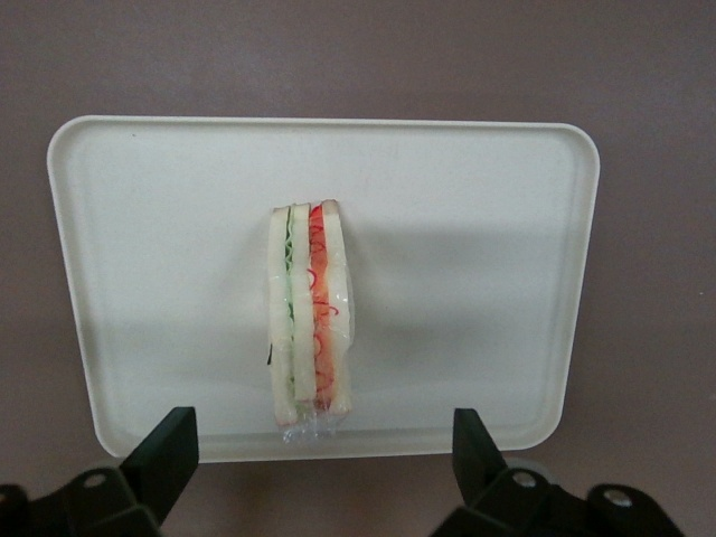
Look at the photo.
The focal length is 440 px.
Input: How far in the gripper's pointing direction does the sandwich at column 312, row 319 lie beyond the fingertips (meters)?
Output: 0.101 m.
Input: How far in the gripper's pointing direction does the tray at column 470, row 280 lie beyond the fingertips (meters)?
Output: 0.176 m.
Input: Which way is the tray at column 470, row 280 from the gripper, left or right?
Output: Right.
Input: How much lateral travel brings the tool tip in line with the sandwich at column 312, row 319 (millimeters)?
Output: Left by 16 mm.
